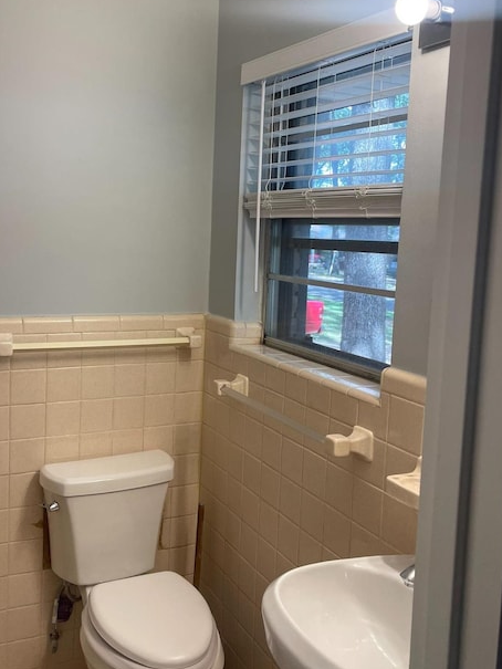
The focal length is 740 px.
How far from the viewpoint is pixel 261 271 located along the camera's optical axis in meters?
2.49

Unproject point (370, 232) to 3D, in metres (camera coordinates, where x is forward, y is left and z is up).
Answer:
(2.00, -0.32, 0.27)

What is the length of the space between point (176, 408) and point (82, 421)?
13.6 inches

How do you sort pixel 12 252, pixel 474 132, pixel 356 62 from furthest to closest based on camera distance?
pixel 12 252, pixel 356 62, pixel 474 132

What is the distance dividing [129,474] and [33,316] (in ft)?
1.96

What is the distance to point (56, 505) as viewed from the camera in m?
2.31

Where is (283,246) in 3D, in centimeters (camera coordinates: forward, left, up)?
(244, -11, 29)

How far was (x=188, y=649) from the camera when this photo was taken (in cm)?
197

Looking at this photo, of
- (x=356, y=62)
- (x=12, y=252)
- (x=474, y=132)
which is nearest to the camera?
(x=474, y=132)

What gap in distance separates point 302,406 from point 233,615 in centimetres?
88

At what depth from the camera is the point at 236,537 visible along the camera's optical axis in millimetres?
2494

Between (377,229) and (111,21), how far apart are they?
1.14 metres

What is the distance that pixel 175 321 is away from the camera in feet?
8.51

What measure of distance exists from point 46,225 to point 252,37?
89 centimetres

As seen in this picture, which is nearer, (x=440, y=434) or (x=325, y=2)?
(x=440, y=434)

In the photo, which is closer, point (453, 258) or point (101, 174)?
point (453, 258)

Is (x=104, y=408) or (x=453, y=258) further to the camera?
(x=104, y=408)

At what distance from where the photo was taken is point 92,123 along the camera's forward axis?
2373 mm

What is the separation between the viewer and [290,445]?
7.11 feet

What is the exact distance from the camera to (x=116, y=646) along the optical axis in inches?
77.7

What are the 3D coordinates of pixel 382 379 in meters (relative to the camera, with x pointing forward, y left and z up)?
(1.78, -0.31, -0.11)

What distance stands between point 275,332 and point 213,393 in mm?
329

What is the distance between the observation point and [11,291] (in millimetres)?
2324
